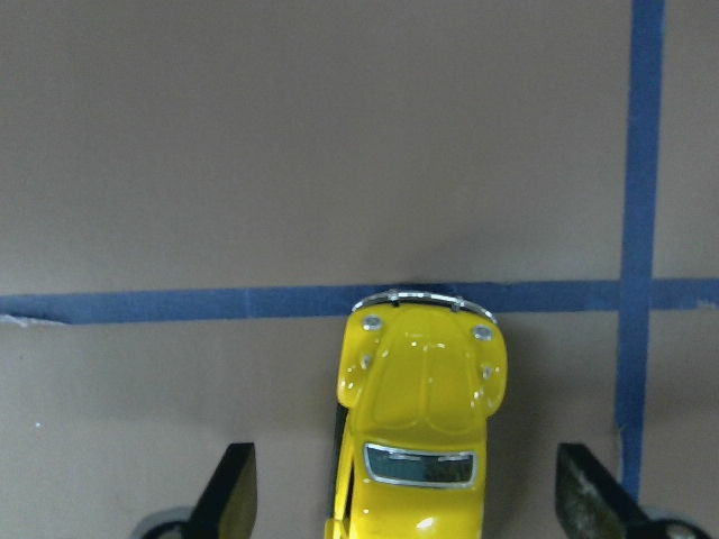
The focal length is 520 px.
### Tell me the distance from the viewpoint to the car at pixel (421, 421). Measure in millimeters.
Approx. 131 mm.

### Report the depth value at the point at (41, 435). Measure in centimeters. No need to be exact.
Approx. 17 cm.

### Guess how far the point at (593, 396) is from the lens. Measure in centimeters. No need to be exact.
Approx. 17 cm.

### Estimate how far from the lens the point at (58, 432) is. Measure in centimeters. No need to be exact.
Approx. 17 cm.

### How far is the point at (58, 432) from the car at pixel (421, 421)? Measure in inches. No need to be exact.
Approx. 5 in.

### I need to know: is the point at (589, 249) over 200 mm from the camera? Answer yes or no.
No.

